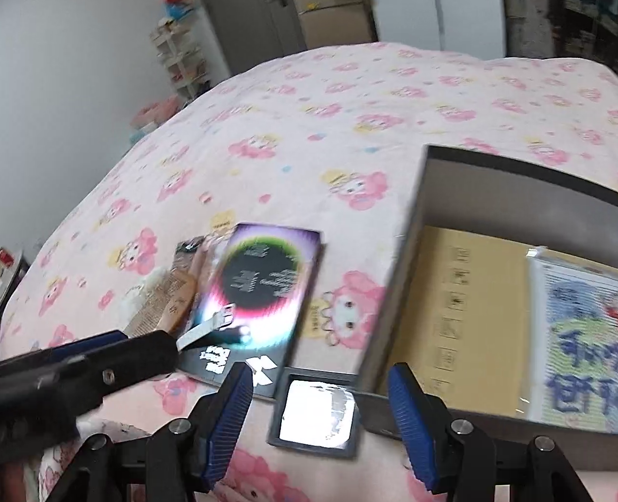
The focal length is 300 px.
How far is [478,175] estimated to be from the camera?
0.252 meters

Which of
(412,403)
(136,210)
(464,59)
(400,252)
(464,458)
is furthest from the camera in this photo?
(464,59)

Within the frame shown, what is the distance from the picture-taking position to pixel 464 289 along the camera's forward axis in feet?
0.790

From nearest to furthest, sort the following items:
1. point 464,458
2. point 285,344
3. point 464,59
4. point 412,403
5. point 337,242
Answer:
point 464,458 < point 412,403 < point 285,344 < point 337,242 < point 464,59

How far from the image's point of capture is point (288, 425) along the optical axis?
0.209 metres

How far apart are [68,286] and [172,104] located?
76.53 inches

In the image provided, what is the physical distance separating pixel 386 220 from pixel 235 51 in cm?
278.6

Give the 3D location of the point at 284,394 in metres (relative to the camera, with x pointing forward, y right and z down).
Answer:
(0.225, -0.021, 0.117)

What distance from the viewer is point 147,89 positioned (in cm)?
182.5

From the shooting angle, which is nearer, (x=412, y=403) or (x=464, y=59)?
(x=412, y=403)

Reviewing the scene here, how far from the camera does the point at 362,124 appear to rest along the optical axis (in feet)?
1.738

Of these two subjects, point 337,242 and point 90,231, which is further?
point 90,231

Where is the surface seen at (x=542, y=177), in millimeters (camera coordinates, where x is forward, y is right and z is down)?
(214, 218, -79)

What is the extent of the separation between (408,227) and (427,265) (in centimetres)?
8.9

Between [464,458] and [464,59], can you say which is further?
[464,59]

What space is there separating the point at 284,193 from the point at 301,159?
0.093 m

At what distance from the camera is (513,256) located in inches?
9.75

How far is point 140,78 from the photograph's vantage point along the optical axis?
5.735 ft

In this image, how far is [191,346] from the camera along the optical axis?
0.858ft

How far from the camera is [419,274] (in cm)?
26.5

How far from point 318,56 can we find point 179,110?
1.377 m

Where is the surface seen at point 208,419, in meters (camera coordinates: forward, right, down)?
(0.073, -0.030, 0.048)

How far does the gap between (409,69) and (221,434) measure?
3.123ft
